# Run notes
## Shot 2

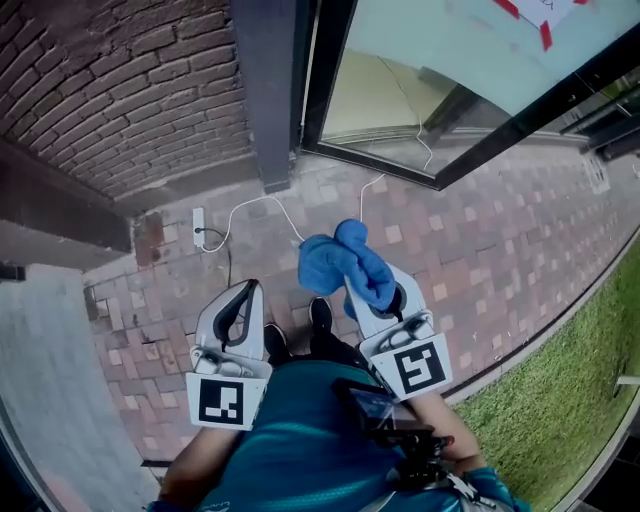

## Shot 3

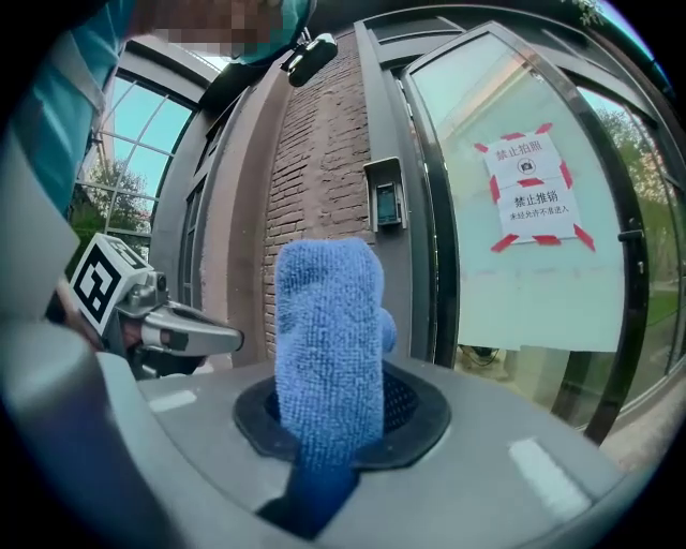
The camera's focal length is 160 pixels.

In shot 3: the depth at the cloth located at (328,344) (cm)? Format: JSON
{"estimate_cm": 5.4}
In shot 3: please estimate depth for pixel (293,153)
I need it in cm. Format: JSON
{"estimate_cm": 99.0}
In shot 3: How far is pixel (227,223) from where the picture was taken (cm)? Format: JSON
{"estimate_cm": 89.2}
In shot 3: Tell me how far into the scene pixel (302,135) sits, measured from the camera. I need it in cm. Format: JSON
{"estimate_cm": 97.0}
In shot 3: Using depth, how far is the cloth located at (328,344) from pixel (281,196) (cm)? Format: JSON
{"estimate_cm": 116.2}
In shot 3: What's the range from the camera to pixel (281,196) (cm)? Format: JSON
{"estimate_cm": 100.0}
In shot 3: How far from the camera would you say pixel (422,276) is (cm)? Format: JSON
{"estimate_cm": 63.5}
